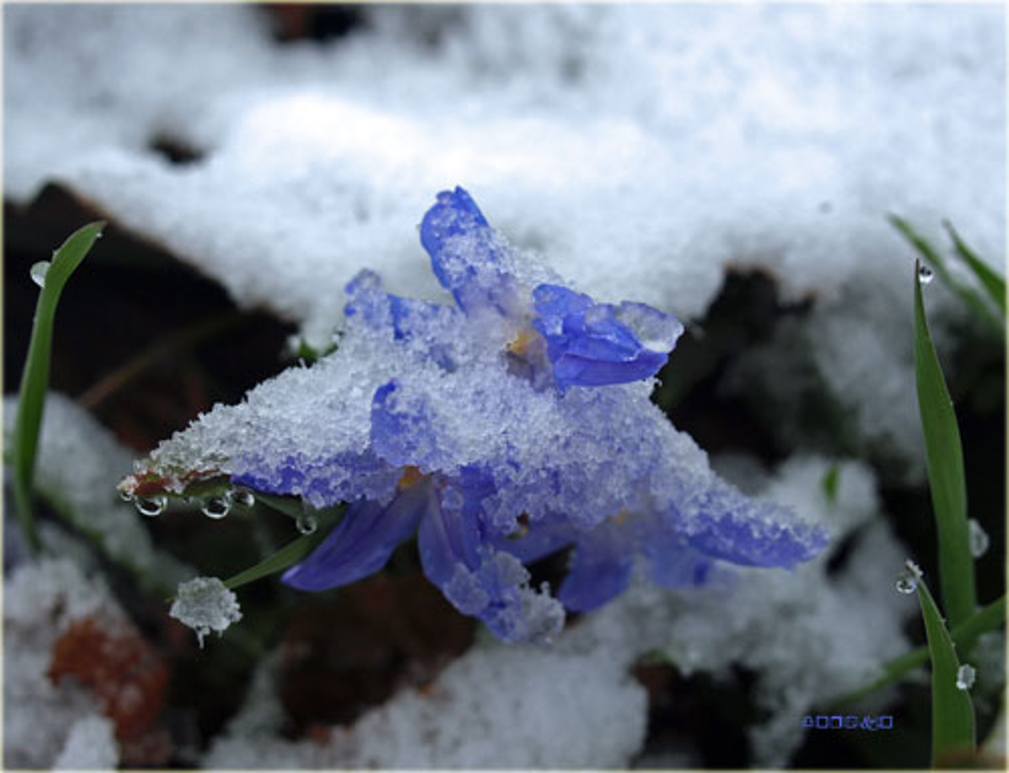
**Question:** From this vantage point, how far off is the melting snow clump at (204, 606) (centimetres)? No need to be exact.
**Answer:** 16 centimetres

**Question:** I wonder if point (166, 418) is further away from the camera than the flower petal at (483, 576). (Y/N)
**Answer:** Y

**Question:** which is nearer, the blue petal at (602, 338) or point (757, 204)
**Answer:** The blue petal at (602, 338)

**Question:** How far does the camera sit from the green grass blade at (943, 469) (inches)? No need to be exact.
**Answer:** 7 inches

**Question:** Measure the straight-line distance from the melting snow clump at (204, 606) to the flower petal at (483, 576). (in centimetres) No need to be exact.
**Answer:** 3 centimetres

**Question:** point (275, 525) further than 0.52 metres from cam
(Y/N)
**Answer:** N

